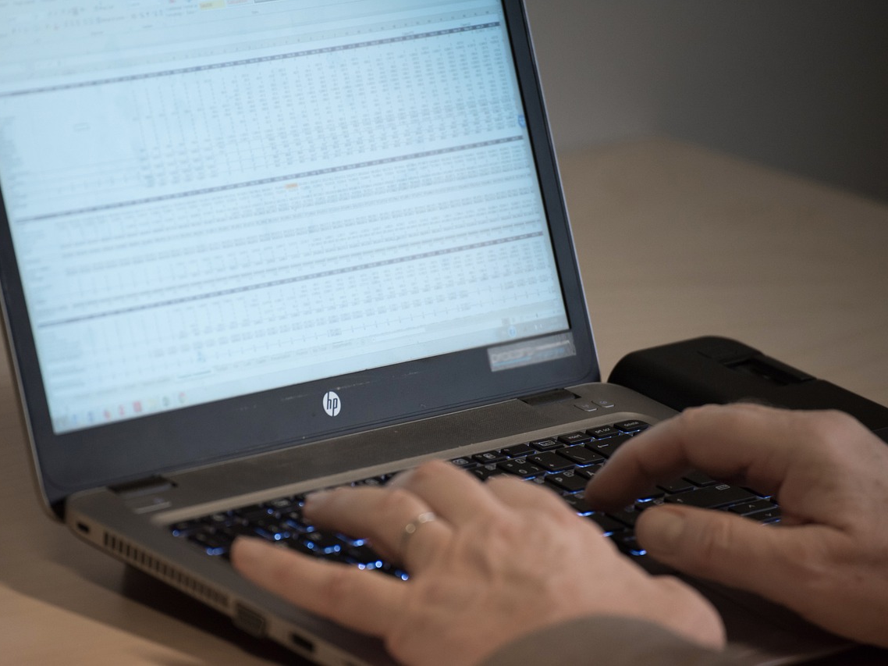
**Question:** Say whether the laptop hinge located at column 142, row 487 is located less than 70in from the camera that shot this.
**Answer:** Yes.

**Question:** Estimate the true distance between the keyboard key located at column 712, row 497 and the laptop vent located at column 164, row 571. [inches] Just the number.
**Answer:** 10.7

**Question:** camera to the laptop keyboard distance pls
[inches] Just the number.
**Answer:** 32.7

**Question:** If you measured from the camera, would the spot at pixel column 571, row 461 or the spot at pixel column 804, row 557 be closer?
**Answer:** spot at pixel column 804, row 557

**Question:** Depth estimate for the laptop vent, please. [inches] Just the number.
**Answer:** 28.7

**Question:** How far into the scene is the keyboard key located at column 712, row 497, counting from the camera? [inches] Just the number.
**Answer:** 31.4

